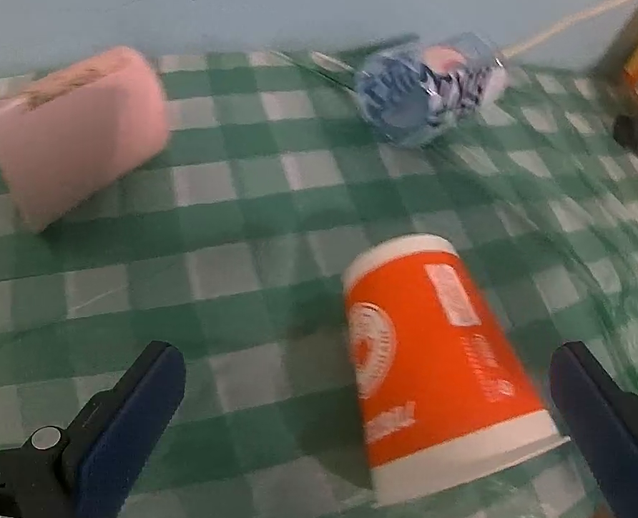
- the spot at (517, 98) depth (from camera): 373 millimetres
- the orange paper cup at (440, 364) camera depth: 159 millimetres
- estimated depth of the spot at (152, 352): 104 millimetres
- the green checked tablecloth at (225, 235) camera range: 244 millimetres
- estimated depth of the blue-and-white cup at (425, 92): 250 millimetres
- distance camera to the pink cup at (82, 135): 186 millimetres
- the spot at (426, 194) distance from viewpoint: 290 millimetres
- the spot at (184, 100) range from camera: 284 millimetres
